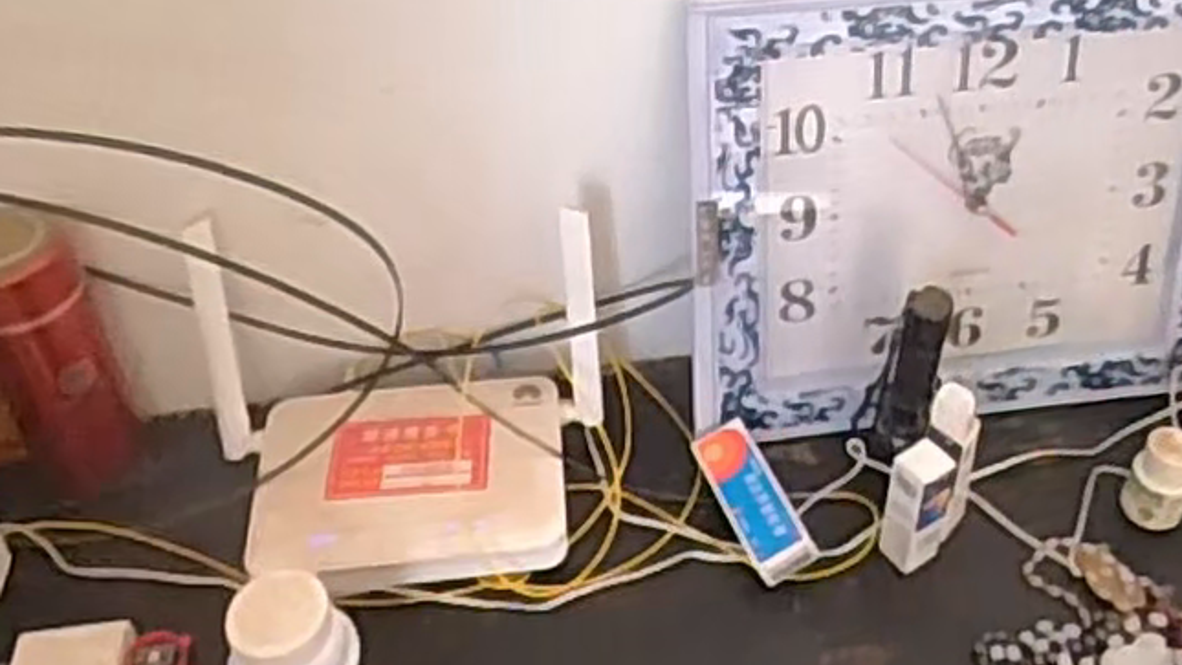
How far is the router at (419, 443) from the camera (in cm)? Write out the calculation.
Edges: (218, 435), (603, 386)
Actual size: about 24.0 cm
Size in pixels = sqrt((603 - 218)^2 + (435 - 386)^2) = 388 px
Focal length: about 1240 px
Depth = focal length * actual size / size in pixels = 1240 * 24.0 / 388 = 76.7 cm
